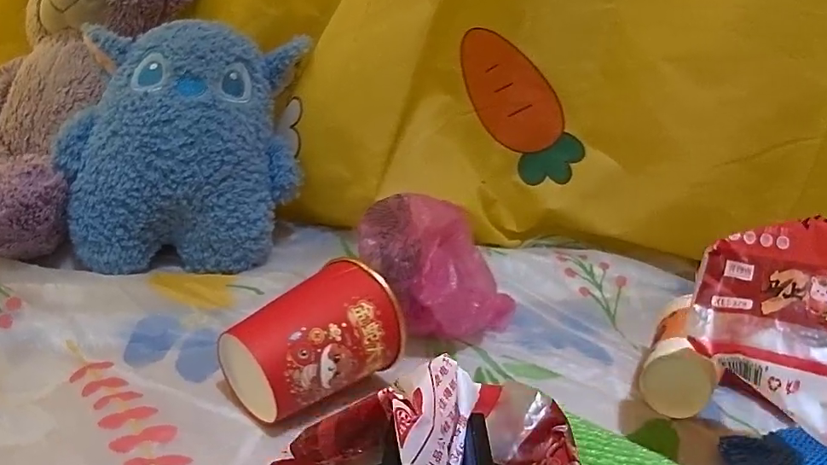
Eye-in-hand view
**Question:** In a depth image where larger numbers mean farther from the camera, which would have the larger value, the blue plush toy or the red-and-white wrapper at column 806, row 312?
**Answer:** The blue plush toy.

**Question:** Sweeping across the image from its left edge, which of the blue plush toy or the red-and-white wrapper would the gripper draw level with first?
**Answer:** The blue plush toy.

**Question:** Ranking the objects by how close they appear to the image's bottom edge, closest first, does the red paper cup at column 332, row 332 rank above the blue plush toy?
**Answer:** Yes.

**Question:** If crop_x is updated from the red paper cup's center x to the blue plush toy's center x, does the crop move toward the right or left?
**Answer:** Left.

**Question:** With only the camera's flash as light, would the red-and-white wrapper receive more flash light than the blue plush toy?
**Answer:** Yes.

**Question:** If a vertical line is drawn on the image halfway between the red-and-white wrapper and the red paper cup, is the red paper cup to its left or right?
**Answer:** Left.

